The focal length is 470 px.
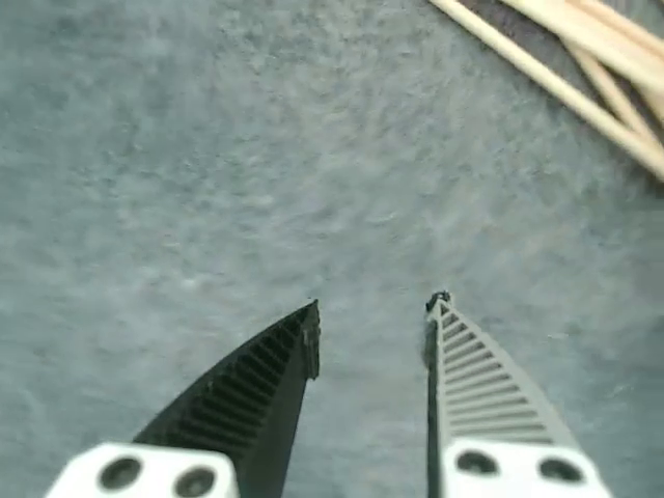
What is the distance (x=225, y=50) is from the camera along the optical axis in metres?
0.19

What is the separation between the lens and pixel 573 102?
18.3cm

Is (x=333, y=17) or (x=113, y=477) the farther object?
(x=333, y=17)

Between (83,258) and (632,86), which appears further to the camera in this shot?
(83,258)

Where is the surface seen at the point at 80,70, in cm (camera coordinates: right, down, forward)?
(-10.6, -7.5, 19.8)

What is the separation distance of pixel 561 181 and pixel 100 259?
19.7 cm

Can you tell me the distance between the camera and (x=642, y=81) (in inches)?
7.06

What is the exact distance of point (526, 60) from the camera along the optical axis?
179 millimetres

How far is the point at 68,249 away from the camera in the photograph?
20.7 cm

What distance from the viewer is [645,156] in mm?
185

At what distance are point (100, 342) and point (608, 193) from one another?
0.738 feet

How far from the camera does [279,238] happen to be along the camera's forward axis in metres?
0.20

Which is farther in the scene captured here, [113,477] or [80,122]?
[80,122]

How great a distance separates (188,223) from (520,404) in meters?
0.15

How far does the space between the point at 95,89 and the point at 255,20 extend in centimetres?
7.4

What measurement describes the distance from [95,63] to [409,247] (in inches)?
6.00

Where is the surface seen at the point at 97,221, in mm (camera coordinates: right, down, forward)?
(-102, -12, 204)

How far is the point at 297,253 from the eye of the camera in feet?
0.66

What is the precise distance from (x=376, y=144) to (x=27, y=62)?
0.501ft

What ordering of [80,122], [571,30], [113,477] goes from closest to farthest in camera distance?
1. [113,477]
2. [571,30]
3. [80,122]

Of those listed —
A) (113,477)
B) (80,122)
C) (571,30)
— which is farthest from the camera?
(80,122)

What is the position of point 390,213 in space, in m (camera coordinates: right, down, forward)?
(0.025, -0.015, 0.196)

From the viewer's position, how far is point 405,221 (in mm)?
196
